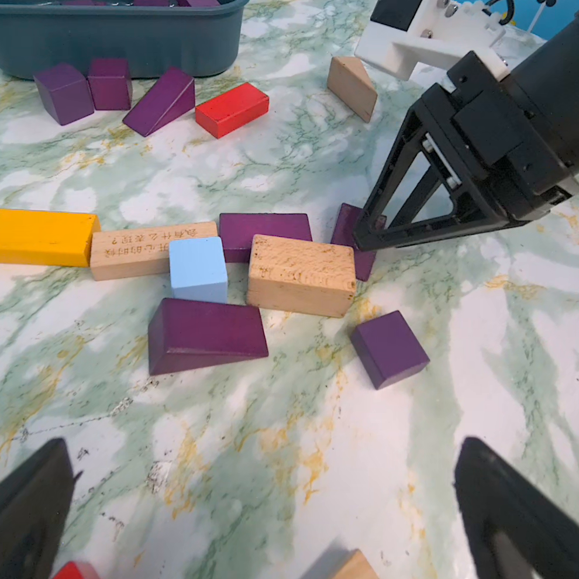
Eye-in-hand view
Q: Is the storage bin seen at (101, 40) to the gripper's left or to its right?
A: left
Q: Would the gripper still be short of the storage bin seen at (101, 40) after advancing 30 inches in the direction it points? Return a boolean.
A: false
